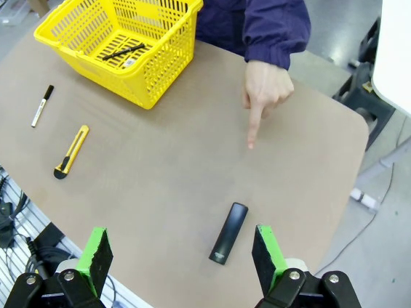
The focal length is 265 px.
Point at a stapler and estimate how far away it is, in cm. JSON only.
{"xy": [229, 232], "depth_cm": 44.1}
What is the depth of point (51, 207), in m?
0.559
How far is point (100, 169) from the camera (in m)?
0.577
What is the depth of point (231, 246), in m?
0.439
